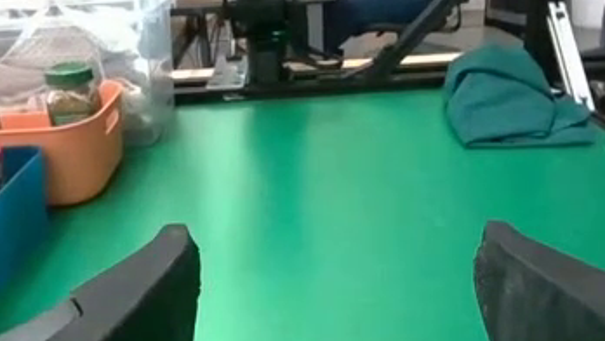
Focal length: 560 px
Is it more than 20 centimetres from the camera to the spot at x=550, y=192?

yes

